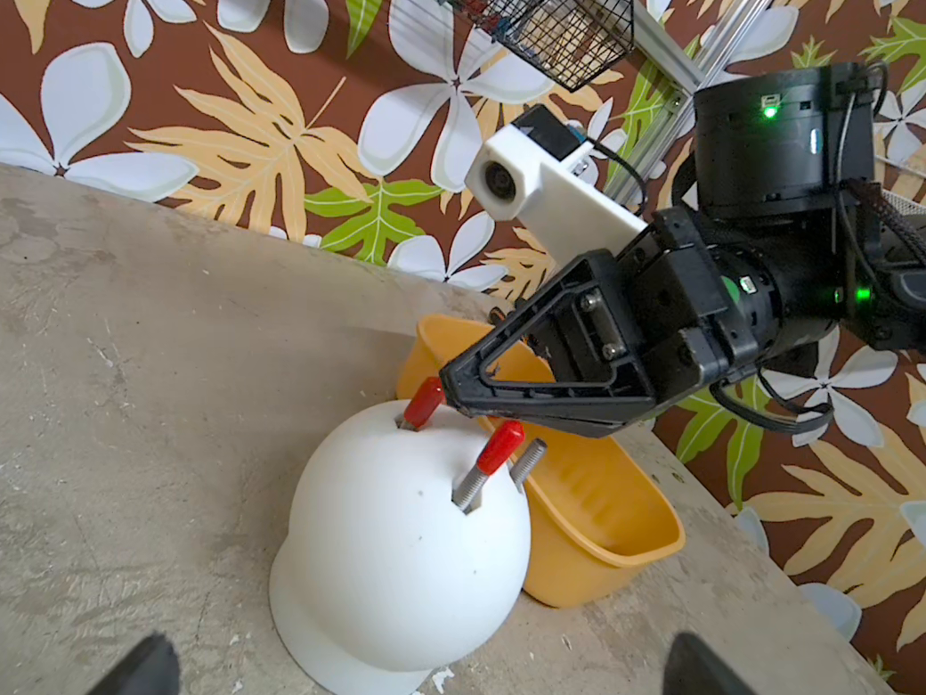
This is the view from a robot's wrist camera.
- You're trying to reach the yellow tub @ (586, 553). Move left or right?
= right
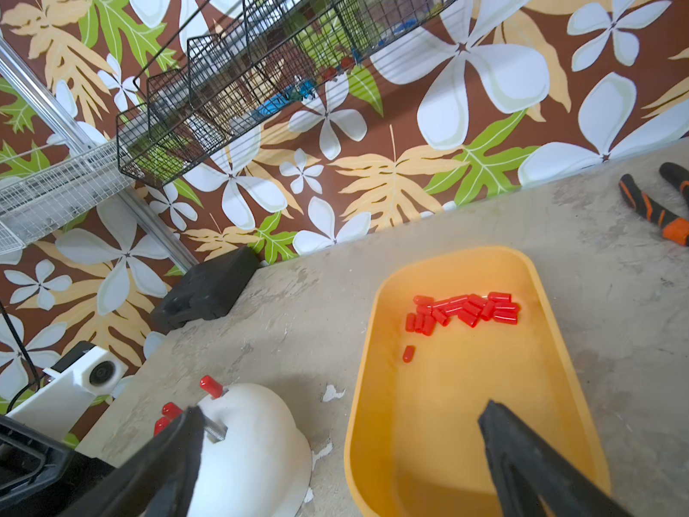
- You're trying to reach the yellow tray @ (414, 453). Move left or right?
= right
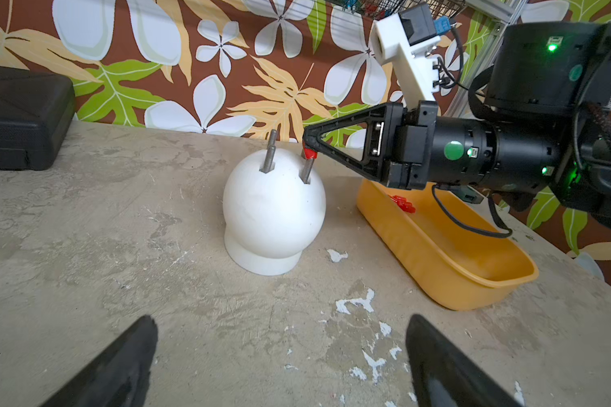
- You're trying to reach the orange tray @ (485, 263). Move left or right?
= right
